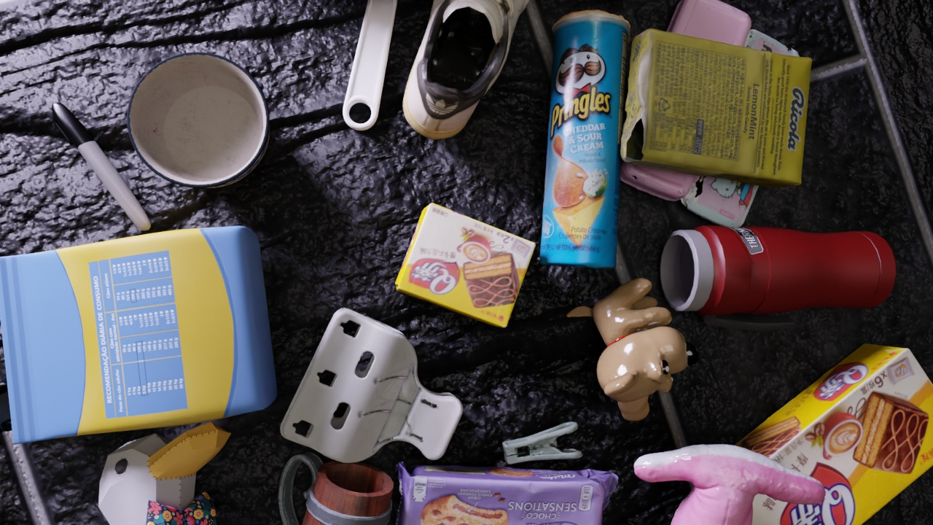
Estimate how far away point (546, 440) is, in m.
0.628
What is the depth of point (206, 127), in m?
0.564
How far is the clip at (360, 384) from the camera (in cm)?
61.3
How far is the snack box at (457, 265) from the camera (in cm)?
61.5
